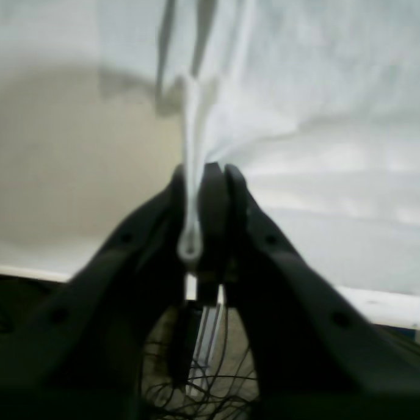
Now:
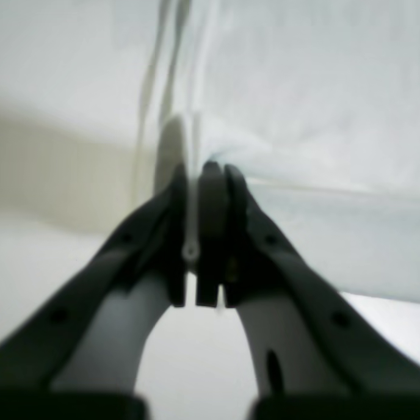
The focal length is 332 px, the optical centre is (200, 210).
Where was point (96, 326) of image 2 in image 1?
on the gripper
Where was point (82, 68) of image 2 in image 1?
out of view
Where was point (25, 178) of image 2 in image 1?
out of view
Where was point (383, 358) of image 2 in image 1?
on the gripper
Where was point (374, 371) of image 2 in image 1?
on the gripper
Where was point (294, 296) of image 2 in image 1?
on the gripper
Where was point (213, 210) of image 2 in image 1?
on the gripper
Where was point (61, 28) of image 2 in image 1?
out of view
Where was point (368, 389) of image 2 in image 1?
on the gripper
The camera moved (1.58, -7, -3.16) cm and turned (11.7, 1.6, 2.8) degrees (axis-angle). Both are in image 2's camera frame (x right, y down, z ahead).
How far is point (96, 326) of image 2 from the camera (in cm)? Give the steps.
Same point in image 1: it moves with the camera, so can't triangulate
Depth by eye ≈ 6.2 cm
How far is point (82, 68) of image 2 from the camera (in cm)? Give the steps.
Same point in image 1: out of view, so can't triangulate
Depth by eye ≈ 18.5 cm
